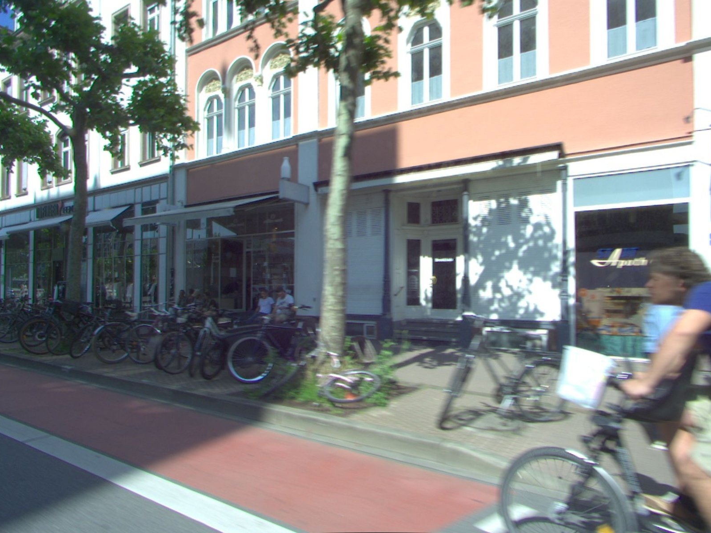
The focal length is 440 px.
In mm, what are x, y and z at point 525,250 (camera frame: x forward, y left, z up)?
(9576, -3798, 345)

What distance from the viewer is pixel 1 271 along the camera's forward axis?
25.3m

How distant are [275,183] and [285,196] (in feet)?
6.22

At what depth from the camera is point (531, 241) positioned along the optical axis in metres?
9.51

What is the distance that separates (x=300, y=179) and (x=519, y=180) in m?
6.26

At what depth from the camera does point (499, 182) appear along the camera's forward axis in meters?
9.98

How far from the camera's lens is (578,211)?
8808 mm

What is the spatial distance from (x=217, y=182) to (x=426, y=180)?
797 cm

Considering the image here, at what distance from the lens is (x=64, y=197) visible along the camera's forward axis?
21.1m

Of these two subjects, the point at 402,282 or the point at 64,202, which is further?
the point at 64,202

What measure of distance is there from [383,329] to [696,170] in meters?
7.28

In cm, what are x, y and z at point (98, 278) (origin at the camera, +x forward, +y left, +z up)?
(1942, 1110, -51)

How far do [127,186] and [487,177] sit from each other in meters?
14.4

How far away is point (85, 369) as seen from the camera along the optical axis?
7.66 m

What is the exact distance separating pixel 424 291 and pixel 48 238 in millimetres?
24006

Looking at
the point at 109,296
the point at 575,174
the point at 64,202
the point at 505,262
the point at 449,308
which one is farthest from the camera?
the point at 64,202

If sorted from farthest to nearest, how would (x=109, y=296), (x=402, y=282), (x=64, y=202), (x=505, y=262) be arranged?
(x=64, y=202) → (x=109, y=296) → (x=402, y=282) → (x=505, y=262)

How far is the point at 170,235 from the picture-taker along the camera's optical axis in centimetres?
1629

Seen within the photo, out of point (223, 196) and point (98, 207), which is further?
point (98, 207)

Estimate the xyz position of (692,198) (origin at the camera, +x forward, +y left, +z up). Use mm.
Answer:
(7717, -6146, 1194)

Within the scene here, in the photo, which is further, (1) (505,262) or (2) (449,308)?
(2) (449,308)

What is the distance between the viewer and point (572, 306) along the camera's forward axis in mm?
8780

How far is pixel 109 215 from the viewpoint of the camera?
17694 mm
